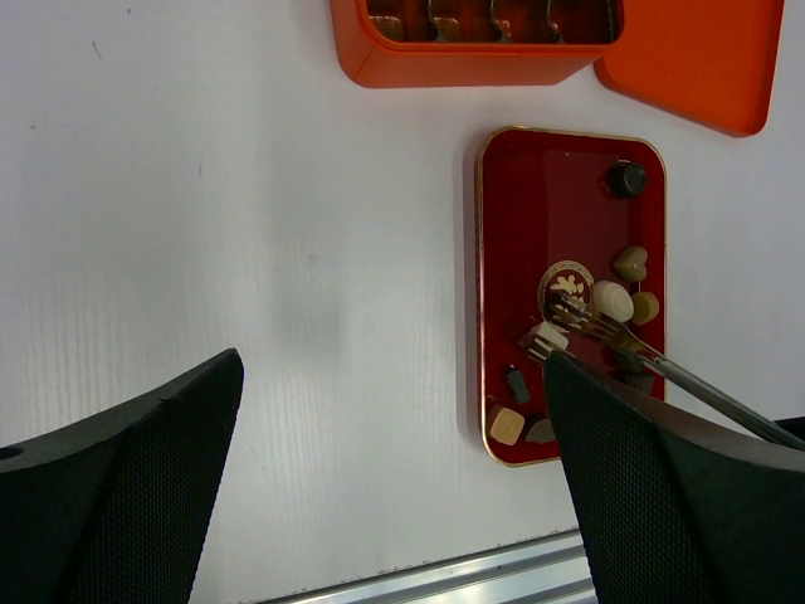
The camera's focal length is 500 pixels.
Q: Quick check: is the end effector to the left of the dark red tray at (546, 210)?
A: Yes.
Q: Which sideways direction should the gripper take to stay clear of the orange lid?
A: left
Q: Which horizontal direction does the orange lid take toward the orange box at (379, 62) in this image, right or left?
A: left
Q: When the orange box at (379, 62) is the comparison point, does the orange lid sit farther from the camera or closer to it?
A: farther
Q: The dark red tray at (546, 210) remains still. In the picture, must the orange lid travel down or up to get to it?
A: down
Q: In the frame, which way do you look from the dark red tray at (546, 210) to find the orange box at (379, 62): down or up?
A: up
